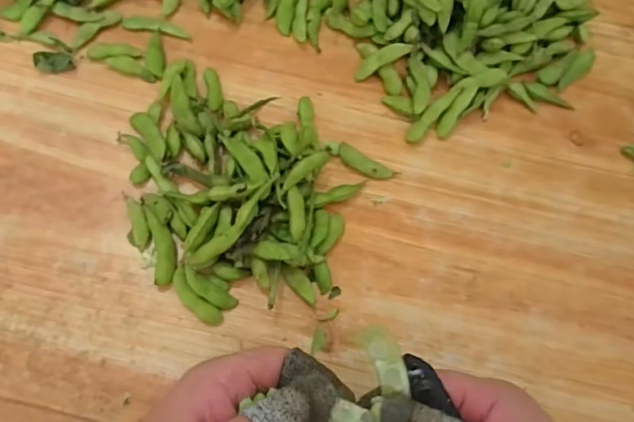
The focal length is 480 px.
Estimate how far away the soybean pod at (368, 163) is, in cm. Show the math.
Endpoints: (338, 145), (393, 177)
Real size ≈ 4.4 cm
Apparent size = sqrt((393 - 338)^2 + (177 - 145)^2) = 64 px
Distance from the camera = focal length * real size / apparent size = 480 * 4.4 / 64 = 33.0 cm
